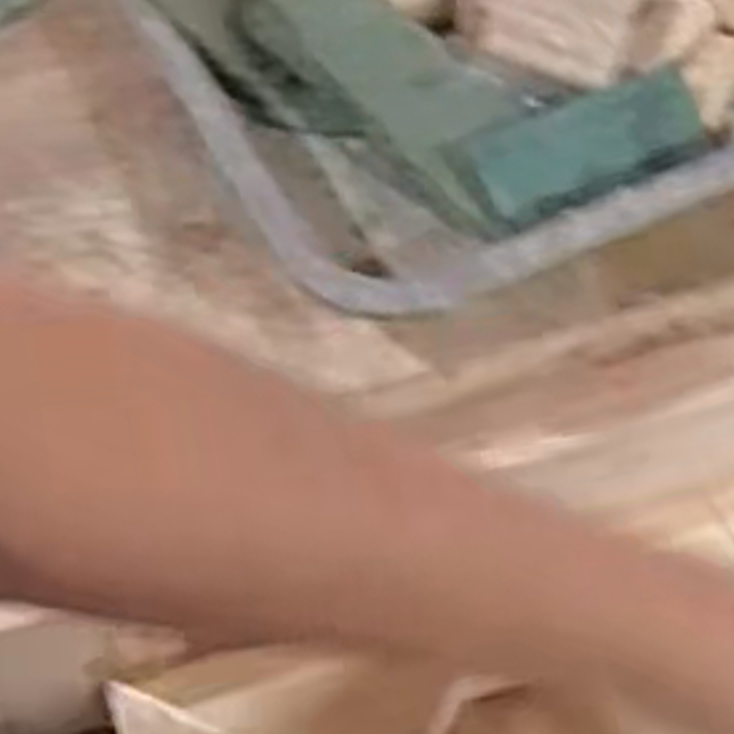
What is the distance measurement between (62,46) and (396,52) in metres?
0.141

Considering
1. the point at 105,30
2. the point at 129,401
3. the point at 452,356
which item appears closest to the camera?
the point at 129,401

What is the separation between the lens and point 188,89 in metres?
0.602

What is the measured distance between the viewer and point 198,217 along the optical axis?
24.36 inches

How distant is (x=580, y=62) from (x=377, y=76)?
0.077 meters

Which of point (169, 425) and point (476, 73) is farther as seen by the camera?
point (476, 73)

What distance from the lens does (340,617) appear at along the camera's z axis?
1.340 feet

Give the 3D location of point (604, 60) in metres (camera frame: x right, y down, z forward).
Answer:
(0.090, -0.117, 0.626)

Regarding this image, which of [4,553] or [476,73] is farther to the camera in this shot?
[476,73]

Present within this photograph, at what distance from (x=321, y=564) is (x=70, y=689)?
0.258 m

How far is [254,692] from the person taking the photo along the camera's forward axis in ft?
2.065

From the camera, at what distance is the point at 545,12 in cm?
62.2

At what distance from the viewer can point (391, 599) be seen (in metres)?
0.405

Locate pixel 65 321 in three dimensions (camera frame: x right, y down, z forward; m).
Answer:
(-0.073, -0.011, 0.400)

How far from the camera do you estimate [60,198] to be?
617 mm

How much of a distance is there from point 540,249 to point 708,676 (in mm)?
187

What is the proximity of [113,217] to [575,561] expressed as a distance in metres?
0.278

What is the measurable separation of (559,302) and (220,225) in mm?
130

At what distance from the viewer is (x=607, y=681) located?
410mm

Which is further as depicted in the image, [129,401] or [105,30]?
[105,30]

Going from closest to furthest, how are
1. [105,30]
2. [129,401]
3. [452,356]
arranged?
[129,401], [452,356], [105,30]

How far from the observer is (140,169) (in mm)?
637

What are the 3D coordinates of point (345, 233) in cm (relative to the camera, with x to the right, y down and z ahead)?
(-0.8, -5.0, 62.0)
